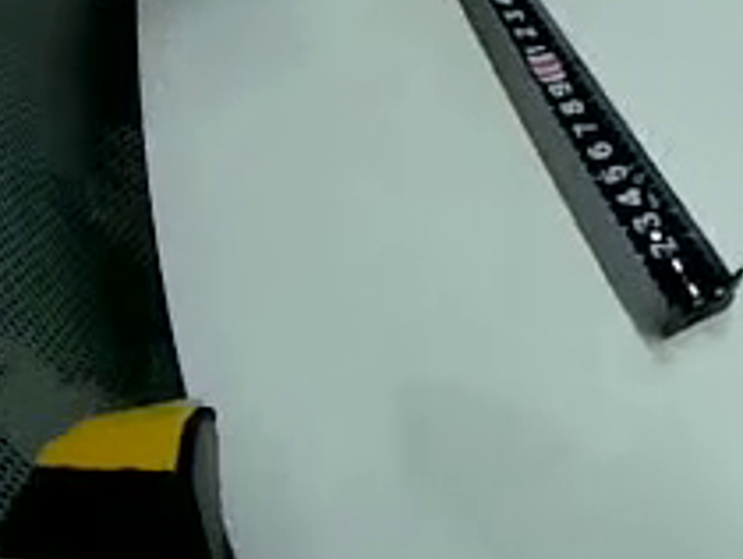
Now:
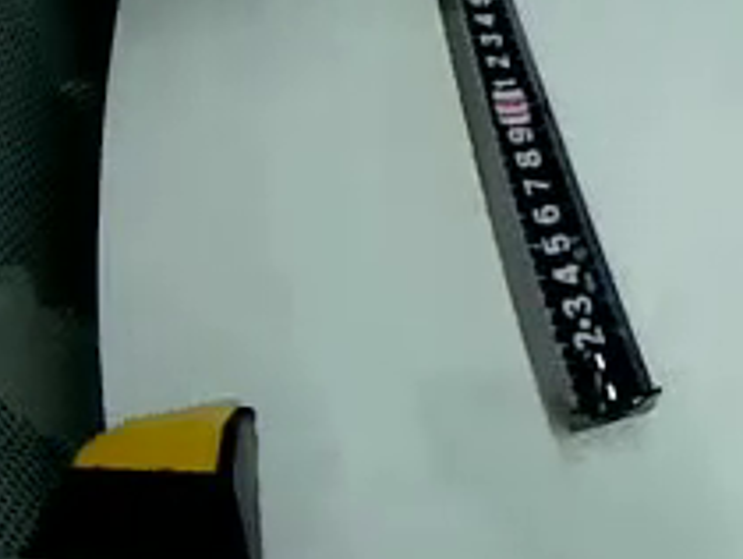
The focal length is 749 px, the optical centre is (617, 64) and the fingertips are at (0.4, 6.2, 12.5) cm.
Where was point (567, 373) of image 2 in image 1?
[652, 282]
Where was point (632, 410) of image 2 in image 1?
[716, 305]
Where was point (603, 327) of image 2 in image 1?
[674, 235]
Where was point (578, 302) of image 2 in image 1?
[645, 218]
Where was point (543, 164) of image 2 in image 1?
[586, 110]
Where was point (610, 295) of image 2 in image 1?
[674, 207]
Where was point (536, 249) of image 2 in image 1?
[597, 180]
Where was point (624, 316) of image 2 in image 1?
[691, 221]
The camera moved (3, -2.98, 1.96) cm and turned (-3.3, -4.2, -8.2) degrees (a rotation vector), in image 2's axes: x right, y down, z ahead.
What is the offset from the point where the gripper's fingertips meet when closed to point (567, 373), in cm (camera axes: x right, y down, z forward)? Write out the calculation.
Match in image 1: (652, 282)
Lens distortion: too large to triangulate
Depth by eye ≈ 18.4 cm
Right of the camera ≈ -1.3 cm
Down from the camera ≈ 8.1 cm
Offset = (right, down, depth) - fingertips = (-1.3, 8.1, 18.4) - (0.4, 6.2, 12.5) = (-1.7, 1.9, 5.9) cm
Is that point where the fingertips would close? no
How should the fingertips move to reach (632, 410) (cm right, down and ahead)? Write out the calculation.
Match in image 1: (716, 305)
Lens distortion: too large to triangulate
Depth by eye ≈ 18.8 cm
Right of the camera ≈ 0.4 cm
Down from the camera ≈ 9.4 cm
Offset = (right, down, depth) - fingertips = (0.4, 9.4, 18.8) - (0.4, 6.2, 12.5) = (0.0, 3.2, 6.3) cm
Is that point where the fingertips would close? no
